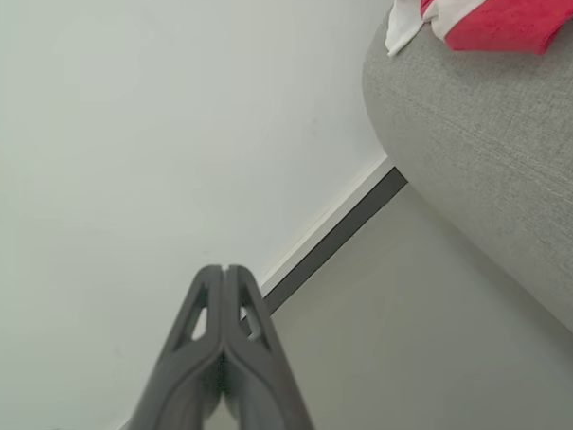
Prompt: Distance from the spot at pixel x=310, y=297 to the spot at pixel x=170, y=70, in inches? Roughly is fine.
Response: 18 inches

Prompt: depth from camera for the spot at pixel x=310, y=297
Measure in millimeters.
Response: 849 millimeters

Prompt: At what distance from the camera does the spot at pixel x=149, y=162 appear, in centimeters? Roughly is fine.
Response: 70 centimeters

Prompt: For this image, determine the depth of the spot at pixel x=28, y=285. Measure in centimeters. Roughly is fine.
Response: 75 centimeters

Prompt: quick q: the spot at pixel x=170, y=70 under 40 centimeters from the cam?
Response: No

